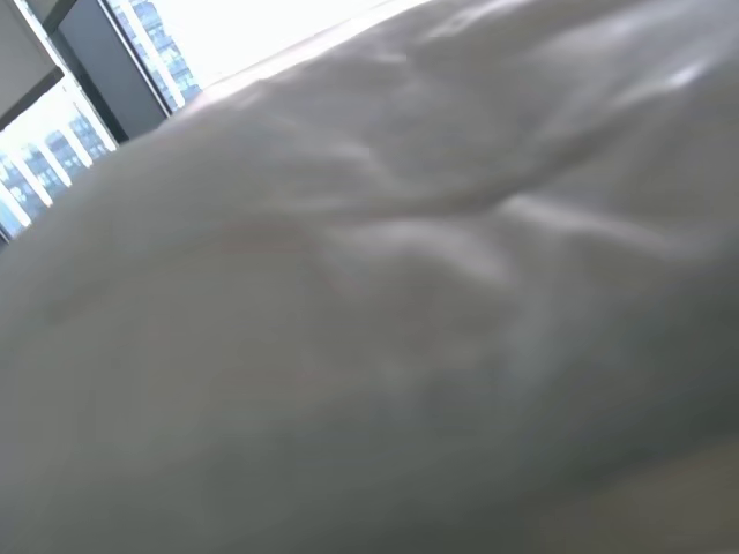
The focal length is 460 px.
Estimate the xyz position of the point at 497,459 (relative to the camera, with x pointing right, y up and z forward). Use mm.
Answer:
(23, -32, 80)

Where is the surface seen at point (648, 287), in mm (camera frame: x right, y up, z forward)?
(60, -2, 96)

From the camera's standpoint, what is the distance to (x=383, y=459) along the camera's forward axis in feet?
0.280

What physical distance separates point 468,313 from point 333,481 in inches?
1.81

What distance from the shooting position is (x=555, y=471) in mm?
78

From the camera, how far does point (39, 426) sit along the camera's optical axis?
4.61 inches

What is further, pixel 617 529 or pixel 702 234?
pixel 702 234

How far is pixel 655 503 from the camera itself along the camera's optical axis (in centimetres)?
7.3

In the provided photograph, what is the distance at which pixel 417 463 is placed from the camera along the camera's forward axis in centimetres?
8.3

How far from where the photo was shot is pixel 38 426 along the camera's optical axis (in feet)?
0.384

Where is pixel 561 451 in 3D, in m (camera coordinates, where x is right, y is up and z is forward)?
(0.034, -0.030, 0.079)

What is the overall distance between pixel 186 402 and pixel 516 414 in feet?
0.237

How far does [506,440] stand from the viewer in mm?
82

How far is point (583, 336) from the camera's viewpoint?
9.2 cm

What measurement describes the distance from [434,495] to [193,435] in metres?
0.053

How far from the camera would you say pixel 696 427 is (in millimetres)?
78

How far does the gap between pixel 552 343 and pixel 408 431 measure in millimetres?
34

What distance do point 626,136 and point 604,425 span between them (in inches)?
2.33

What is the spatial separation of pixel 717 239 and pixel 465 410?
0.070 metres
